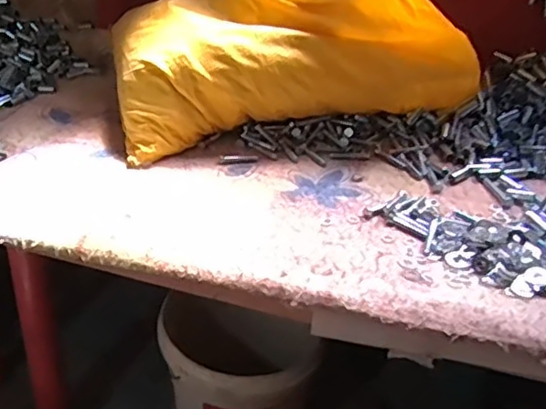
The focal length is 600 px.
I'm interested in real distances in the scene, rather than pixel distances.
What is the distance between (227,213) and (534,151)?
1.535ft

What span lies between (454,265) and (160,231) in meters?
0.340

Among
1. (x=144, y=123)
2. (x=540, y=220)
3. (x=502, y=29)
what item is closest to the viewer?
(x=540, y=220)

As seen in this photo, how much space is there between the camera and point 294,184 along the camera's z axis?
2.784 feet

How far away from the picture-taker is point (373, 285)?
651 millimetres

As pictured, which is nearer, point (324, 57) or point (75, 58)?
point (324, 57)

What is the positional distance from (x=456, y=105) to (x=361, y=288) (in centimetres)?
44.9

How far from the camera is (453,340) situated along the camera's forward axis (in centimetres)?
62.0

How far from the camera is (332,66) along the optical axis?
895 millimetres

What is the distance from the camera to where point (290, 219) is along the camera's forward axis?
0.770 metres

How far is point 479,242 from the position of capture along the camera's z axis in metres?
0.715

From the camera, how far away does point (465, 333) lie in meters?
0.616

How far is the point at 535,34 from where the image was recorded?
3.487 feet

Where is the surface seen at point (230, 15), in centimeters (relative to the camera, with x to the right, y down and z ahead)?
(-7.3, -31.4, 97.3)

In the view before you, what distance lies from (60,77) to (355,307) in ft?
2.532

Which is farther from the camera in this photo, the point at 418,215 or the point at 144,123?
the point at 144,123

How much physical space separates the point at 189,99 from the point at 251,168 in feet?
0.451

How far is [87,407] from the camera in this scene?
3.445 ft

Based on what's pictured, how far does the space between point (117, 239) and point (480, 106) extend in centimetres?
60.3

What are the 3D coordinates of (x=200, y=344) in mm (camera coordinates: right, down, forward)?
(-145, 272, 1170)

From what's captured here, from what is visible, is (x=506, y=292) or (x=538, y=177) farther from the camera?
(x=538, y=177)

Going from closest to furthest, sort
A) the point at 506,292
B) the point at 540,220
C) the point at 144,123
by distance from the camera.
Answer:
the point at 506,292 → the point at 540,220 → the point at 144,123

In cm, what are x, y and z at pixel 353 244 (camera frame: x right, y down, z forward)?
(9.1, 4.5, 72.4)
